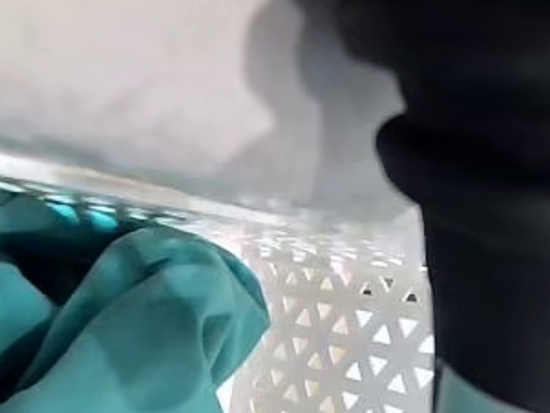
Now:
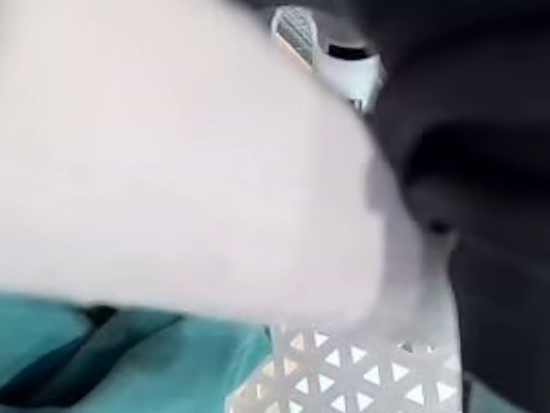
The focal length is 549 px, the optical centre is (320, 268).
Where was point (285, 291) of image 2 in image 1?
moved
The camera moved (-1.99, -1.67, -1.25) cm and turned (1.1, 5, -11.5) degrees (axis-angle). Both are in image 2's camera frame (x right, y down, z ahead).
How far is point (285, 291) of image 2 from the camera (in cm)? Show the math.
In image 1: it moved, so can't triangulate
Estimated depth ≈ 6.9 cm
